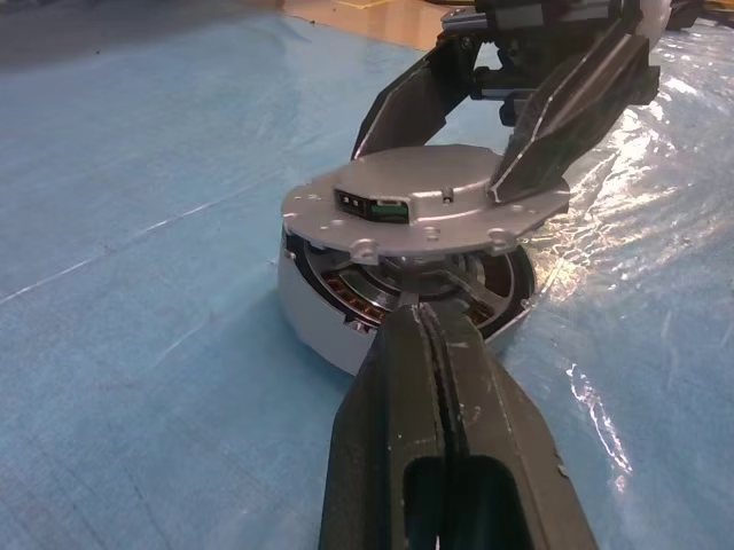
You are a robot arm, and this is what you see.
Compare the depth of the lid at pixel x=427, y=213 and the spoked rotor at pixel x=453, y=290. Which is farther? spoked rotor
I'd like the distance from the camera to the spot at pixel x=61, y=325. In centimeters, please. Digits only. 17.3
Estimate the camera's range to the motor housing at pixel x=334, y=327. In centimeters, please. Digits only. 14.2
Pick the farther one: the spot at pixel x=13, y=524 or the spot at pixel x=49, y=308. spot at pixel x=49, y=308
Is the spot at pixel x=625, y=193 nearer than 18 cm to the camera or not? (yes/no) no
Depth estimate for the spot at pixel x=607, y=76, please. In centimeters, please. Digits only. 13.1
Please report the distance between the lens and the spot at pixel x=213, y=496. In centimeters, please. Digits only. 13.0
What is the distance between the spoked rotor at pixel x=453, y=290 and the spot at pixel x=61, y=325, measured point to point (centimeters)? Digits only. 15.0
